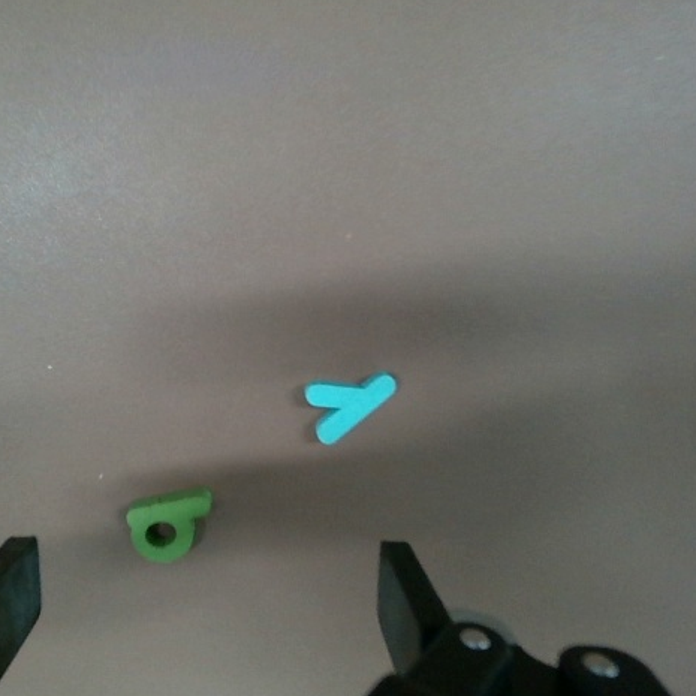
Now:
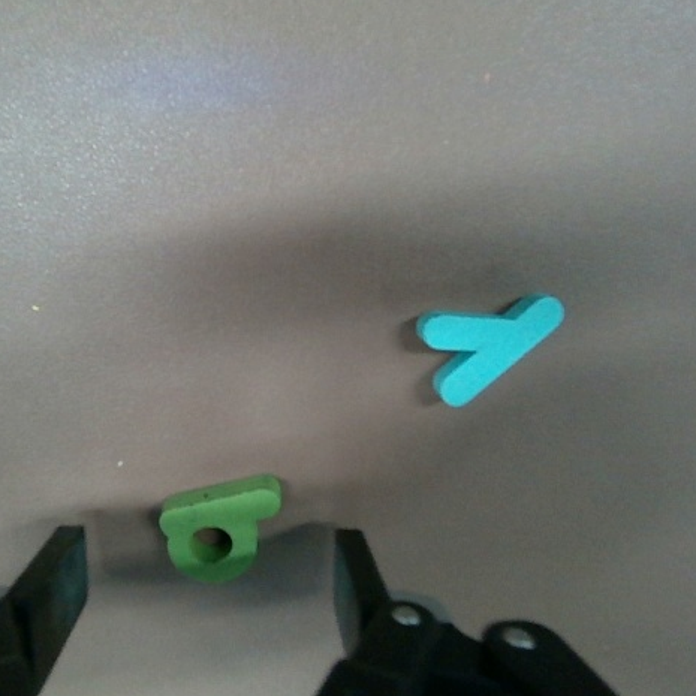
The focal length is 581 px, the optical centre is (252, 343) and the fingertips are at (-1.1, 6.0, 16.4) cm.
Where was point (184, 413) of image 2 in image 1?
[148, 442]
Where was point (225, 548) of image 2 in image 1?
[171, 537]
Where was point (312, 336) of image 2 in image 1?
[236, 392]
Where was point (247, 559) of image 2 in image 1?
[186, 544]
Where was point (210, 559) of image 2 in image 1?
[160, 544]
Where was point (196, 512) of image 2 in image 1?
[152, 511]
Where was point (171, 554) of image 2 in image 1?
[133, 541]
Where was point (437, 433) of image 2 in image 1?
[317, 461]
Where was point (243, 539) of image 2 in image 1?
[183, 531]
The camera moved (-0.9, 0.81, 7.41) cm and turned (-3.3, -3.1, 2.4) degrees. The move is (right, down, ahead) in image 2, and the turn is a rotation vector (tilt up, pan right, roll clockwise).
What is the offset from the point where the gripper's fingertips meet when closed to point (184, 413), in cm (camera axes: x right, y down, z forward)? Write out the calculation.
In image 1: (148, 442)
Lens distortion: small
Corrected for the turn = (148, 442) rotated by (3.3, 3.1, -2.4) degrees = (184, 411)
Shift in y = 411 − 413 = -2 px, too small to triangulate
Depth by eye ≈ 15.2 cm
Right of the camera = (x − centre x) × depth ÷ focal length = (184 − 252) × 15.2 ÷ 581 = -1.8 cm
Down from the camera = (y − centre y) × depth ÷ focal length = (413 − 343) × 15.2 ÷ 581 = 1.8 cm
Offset = (right, down, depth) − fingertips = (-1.8, 1.8, 15.2) − (-1.1, 6.0, 16.4) = (-0.7, -4.2, -1.2) cm
Between the fingers? no
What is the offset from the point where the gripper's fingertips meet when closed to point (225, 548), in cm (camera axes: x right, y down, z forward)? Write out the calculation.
In image 1: (171, 537)
Lens distortion: small
Corrected for the turn = (171, 537) rotated by (3.3, 3.1, -2.4) degrees = (211, 502)
Shift in y = 502 − 548 = -46 px
Pixels from centre = 502 − 343 = 159 px
Depth = (focal length × move down − pixels from centre × move ahead) ÷ shift = (581 × 0.81 − 159 × 7.41) ÷ (-46) = (470.61 − 1178.19) ÷ (-46) = -707.58 ÷ (-46) = 15.4 cm
Right of the camera = (x − centre x) × depth ÷ focal length = (225 − 252) × 15.4 ÷ 581 = -0.7 cm
Down from the camera = (y − centre y) × depth ÷ focal length = (548 − 343) × 15.4 ÷ 581 = 5.4 cm
Offset = (right, down, depth) − fingertips = (-0.7, 5.4, 15.4) − (-1.1, 6.0, 16.4) = (0.4, -0.6, -1.0) cm
Between the fingers? yes
